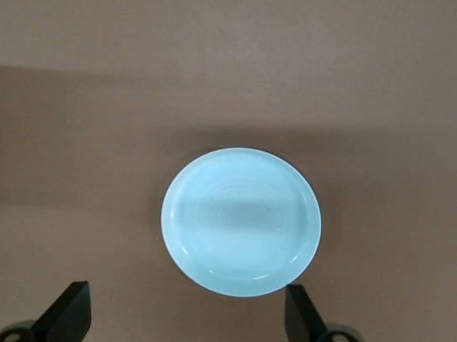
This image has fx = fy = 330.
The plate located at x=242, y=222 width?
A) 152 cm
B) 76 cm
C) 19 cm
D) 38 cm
C
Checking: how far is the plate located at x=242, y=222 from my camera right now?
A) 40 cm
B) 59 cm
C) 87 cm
A
